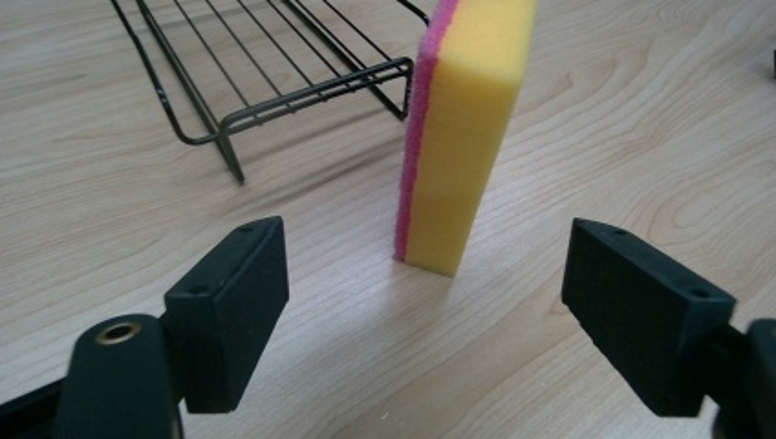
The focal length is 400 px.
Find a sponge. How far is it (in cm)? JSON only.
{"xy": [473, 55], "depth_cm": 10.5}
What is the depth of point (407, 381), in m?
0.162
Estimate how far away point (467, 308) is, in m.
0.182
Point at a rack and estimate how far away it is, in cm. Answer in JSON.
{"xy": [269, 41], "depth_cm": 29.4}
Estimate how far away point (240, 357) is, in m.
0.075
